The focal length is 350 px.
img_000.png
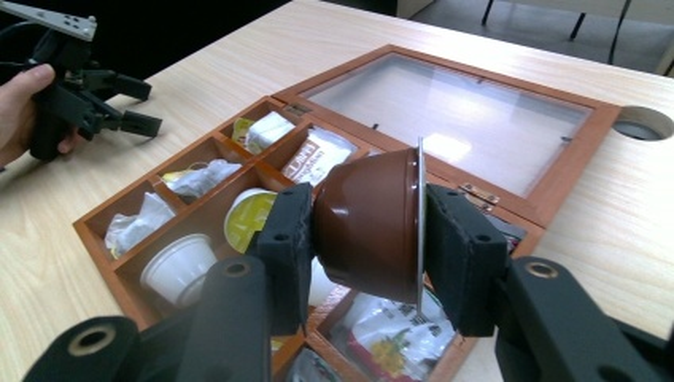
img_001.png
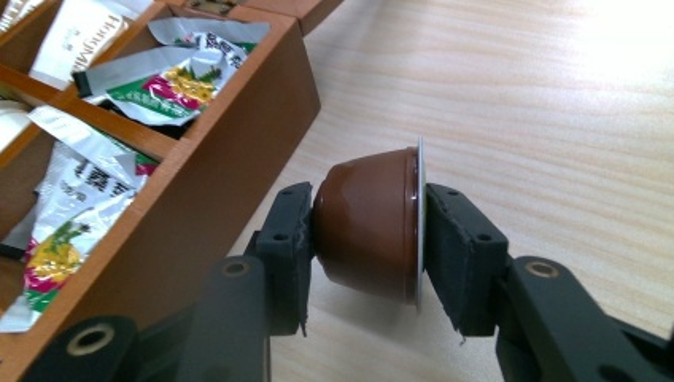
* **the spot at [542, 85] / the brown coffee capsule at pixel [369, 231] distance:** 0.130 meters
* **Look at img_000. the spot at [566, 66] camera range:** 0.384 meters
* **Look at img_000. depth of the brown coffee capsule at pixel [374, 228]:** 0.087 meters
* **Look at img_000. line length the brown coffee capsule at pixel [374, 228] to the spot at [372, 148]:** 0.179 meters
